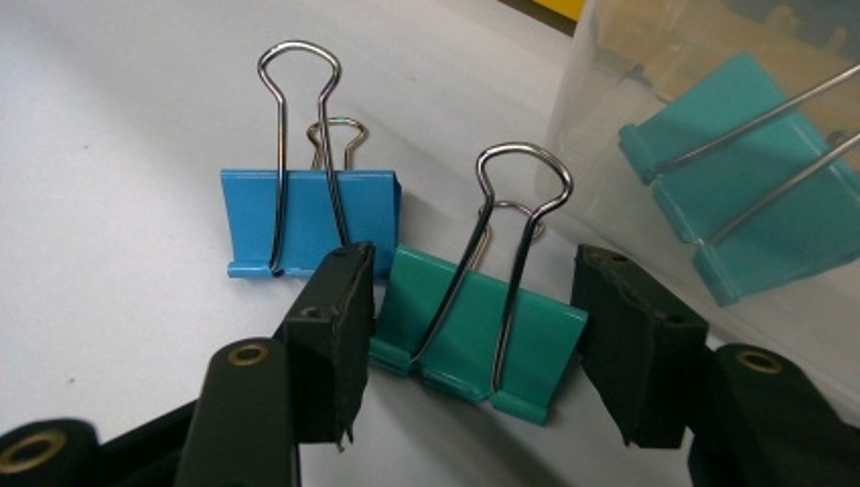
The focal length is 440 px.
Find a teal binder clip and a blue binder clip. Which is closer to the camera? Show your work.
Teal binder clip: pixel (757, 187), depth ≈ 8.0 cm
Blue binder clip: pixel (299, 212), depth ≈ 10.6 cm
Depths: 8.0 < 10.6
Closer to the camera: teal binder clip
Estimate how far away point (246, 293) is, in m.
0.113
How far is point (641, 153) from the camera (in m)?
0.095
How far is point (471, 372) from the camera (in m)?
0.096
